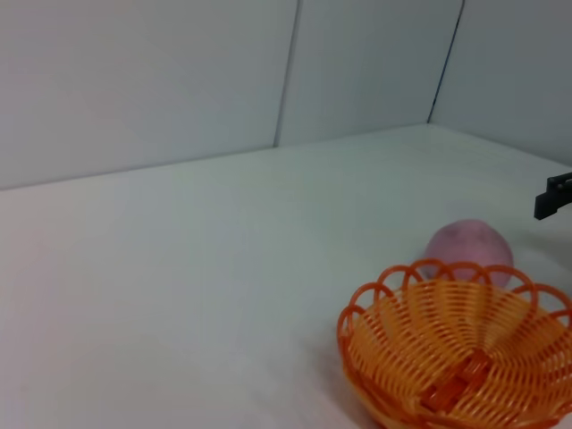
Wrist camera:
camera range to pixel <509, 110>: 79.9 cm
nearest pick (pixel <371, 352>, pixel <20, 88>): Pixel <371, 352>
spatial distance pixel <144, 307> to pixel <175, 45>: 26.5 cm
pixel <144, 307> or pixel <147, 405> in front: Pixel <147, 405>
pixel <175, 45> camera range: 49.1 cm
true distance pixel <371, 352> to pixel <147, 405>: 11.9 cm
